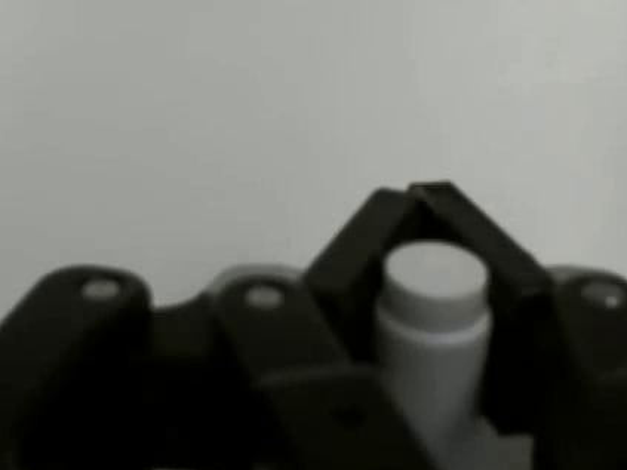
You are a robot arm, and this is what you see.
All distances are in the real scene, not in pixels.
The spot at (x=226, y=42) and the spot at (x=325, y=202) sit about 51 millimeters from each other.
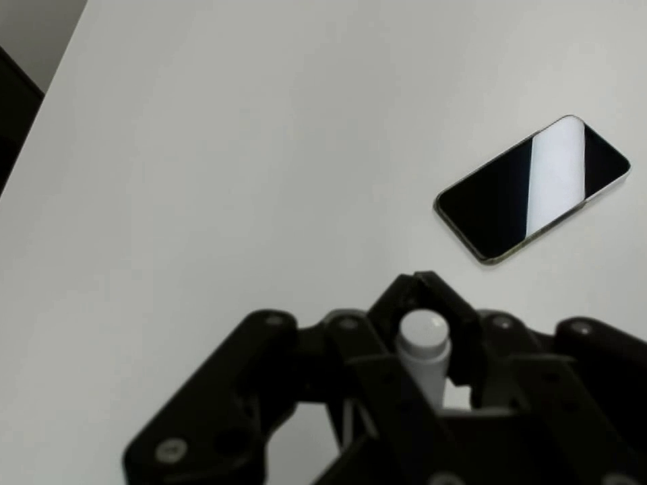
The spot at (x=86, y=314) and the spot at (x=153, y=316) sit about 61 millimeters from each other.
